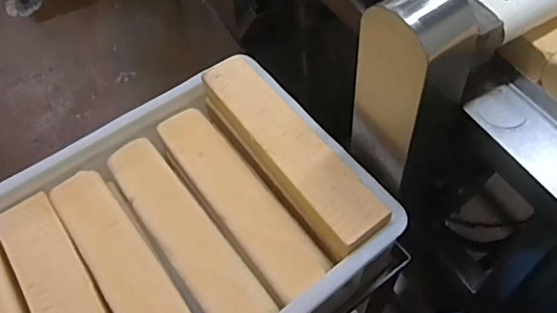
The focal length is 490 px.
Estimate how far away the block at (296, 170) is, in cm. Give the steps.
Edge pixels: (207, 70), (365, 241)
Physical size ≈ 34.3 cm
Apparent size = √((365 − 207)² + (241 − 70)²) = 233 px
Depth = focal length × physical size / apparent size = 490 × 34.3 / 233 = 72.1 cm
